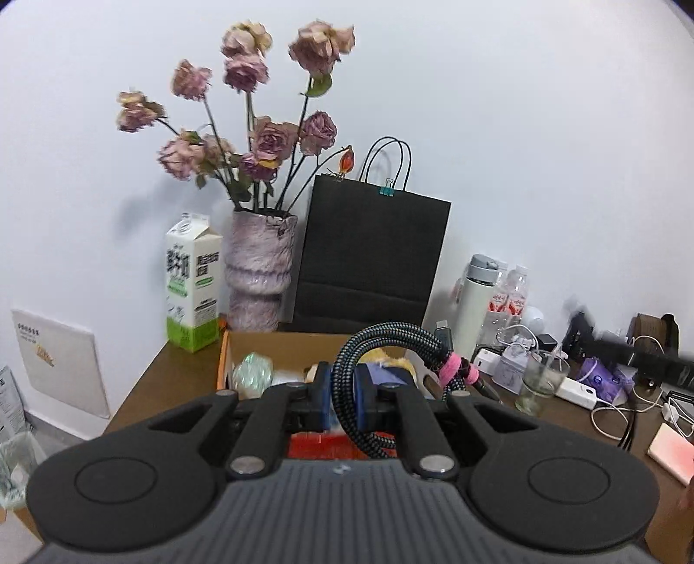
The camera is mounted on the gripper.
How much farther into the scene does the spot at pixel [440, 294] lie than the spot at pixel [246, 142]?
By about 14.2 cm.
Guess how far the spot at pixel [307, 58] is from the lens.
Depth: 31.9 cm.
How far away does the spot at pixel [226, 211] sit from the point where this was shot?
The camera is 64.8 cm from the spot at pixel [226, 211].
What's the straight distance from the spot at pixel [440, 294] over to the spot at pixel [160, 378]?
~61.5 cm
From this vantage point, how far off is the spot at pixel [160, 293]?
The spot at pixel [160, 293] sits about 69.2 cm away.
